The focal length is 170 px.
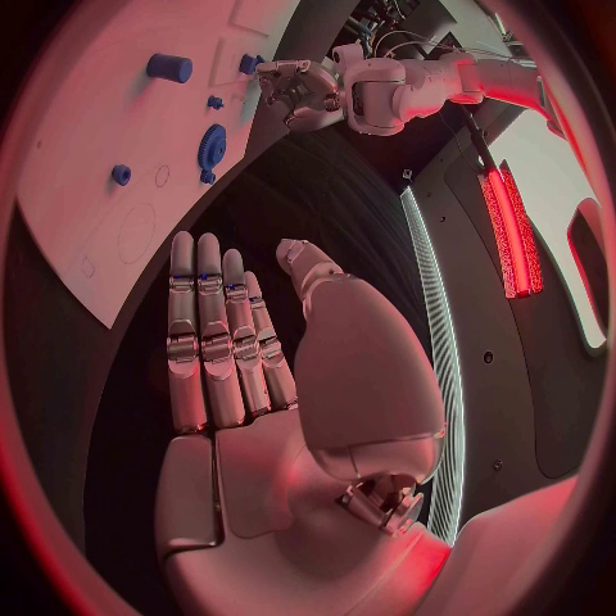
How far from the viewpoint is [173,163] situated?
15.0 cm

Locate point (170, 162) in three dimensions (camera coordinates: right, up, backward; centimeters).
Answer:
(-16.2, 14.1, -14.2)

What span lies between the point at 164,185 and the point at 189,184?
0.06 meters

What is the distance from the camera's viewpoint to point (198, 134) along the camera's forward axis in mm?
161

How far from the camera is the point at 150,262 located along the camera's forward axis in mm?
207

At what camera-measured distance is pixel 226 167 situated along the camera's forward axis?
0.989 feet

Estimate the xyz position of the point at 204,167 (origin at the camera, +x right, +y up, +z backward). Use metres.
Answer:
(-0.152, 0.172, -0.206)

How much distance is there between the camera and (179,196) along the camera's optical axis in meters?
0.20

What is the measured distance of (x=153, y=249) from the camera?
190mm

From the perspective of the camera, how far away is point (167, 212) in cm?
18.7

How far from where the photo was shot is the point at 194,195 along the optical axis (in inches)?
9.28

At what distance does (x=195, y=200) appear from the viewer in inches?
9.72

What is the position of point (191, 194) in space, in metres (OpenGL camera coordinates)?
(-0.185, 0.150, -0.227)
